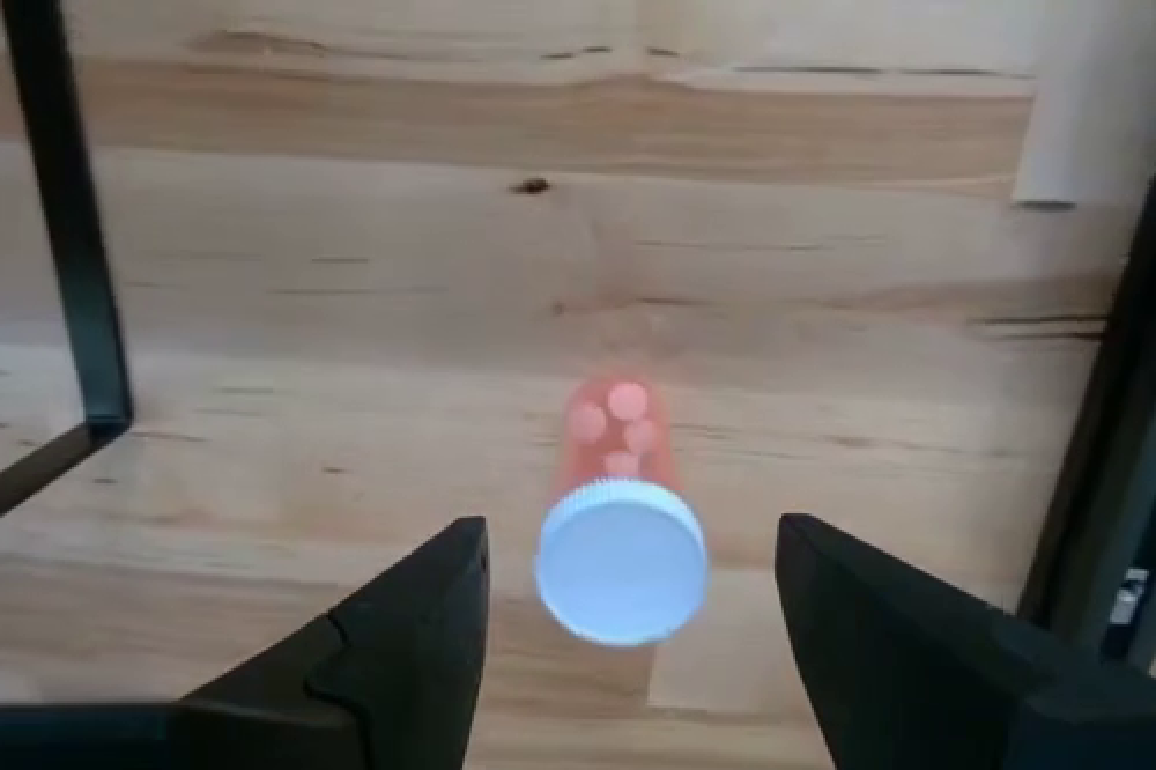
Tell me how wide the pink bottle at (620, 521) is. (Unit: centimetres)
2.2 centimetres
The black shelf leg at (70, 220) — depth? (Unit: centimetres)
16.0 centimetres
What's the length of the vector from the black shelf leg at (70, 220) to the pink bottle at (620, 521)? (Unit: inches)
5.4 inches
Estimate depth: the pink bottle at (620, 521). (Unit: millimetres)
112 millimetres
